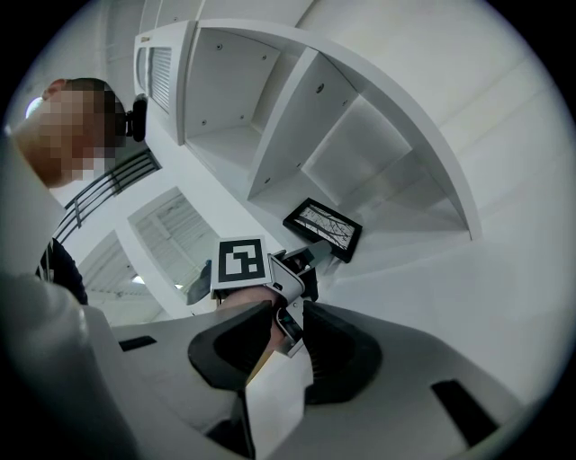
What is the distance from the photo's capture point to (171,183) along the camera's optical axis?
56.78 inches

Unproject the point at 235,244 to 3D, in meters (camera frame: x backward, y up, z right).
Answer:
(-0.156, -0.012, -0.063)

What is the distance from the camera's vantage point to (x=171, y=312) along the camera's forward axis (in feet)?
3.306

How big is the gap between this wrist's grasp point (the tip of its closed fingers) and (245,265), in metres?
0.059

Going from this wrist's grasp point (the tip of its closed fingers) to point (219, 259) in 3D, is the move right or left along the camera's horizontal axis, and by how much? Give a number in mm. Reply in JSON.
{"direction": "left", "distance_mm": 70}

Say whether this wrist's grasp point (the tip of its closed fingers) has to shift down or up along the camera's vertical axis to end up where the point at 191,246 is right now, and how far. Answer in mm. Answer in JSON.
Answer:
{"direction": "down", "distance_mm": 259}

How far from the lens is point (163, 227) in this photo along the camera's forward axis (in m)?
1.947

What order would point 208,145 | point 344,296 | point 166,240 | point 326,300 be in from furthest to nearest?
1. point 166,240
2. point 208,145
3. point 326,300
4. point 344,296

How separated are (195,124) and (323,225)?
40.2 cm

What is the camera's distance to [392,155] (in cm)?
25.1

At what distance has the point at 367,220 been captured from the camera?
1.035 ft

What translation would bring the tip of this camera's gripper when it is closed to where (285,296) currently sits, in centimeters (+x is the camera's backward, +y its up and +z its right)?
(-3.6, -1.6, 0.4)

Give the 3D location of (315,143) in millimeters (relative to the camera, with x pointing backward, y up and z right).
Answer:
(-296, 226, 68)

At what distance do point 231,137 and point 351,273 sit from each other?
0.458 metres

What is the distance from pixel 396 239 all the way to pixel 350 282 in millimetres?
106

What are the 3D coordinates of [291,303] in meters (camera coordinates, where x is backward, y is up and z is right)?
(-0.151, -0.081, 0.004)

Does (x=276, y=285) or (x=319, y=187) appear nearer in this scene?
(x=276, y=285)

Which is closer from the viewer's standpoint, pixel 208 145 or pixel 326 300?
pixel 326 300

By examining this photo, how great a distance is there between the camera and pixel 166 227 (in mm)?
2035

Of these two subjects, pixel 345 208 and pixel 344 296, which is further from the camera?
pixel 345 208

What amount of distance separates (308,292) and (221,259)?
123mm

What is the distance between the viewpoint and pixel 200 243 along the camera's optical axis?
3.264 metres

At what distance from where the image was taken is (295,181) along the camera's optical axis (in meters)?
0.366

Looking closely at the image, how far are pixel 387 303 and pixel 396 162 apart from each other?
1.012ft

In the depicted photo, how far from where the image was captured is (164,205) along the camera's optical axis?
1522mm

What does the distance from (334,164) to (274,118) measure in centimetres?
27.3

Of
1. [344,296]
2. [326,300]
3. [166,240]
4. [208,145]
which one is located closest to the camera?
[344,296]
